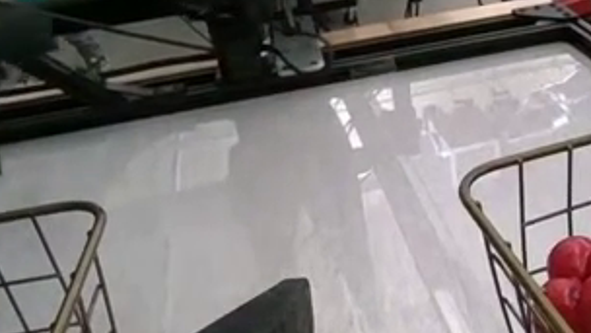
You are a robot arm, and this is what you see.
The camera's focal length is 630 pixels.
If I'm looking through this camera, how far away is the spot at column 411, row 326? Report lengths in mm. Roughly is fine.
370 millimetres
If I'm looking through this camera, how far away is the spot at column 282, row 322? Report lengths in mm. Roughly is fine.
90 millimetres
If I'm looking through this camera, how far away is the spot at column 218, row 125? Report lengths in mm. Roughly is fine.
668 millimetres
